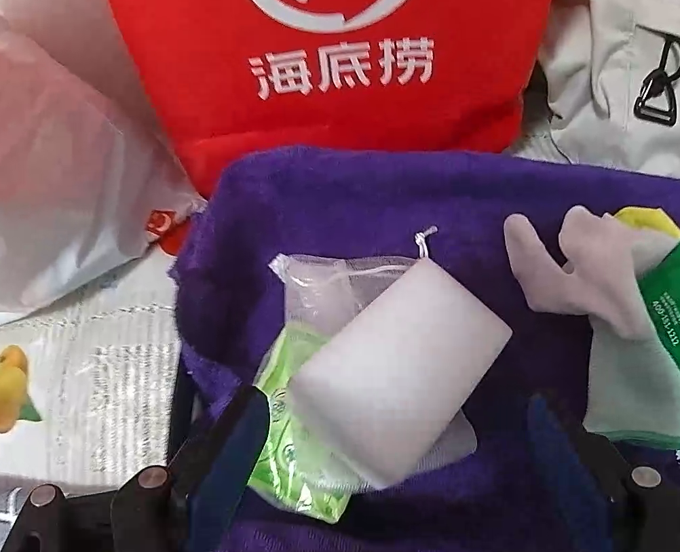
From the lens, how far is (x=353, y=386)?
0.434ft

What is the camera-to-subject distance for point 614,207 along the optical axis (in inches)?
8.95

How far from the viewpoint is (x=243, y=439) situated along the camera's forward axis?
95 mm

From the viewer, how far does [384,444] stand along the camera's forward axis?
12.6 cm

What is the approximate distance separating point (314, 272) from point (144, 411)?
0.128m

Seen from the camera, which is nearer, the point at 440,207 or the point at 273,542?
the point at 273,542

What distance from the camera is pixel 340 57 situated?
19.5 cm

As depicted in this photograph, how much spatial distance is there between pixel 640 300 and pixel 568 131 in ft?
0.561

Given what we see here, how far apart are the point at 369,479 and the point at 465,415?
78mm

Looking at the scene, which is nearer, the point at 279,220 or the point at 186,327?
the point at 186,327

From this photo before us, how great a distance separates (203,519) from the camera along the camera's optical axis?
2.77 inches

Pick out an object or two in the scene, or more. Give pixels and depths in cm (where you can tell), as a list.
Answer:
- light green packet (297, 443): 15.8 cm
- white sponge block (398, 367): 13.9 cm
- purple towel (378, 199): 24.6 cm
- mesh pouch (324, 279)

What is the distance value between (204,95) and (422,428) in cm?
20.2

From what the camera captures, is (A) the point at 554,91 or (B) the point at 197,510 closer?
(B) the point at 197,510

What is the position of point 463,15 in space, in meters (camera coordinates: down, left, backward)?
(-0.132, -0.058, -0.174)

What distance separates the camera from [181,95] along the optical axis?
0.689 ft

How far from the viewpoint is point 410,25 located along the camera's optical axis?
180mm

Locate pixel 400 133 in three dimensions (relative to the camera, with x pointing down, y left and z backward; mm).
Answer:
(-86, -35, -241)
